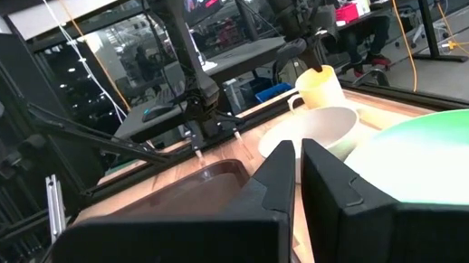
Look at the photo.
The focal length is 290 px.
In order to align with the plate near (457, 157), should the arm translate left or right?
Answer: right
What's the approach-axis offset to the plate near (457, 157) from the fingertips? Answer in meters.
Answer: 0.237
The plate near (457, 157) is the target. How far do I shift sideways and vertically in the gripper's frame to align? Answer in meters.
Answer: 0.238 right, 0.149 down
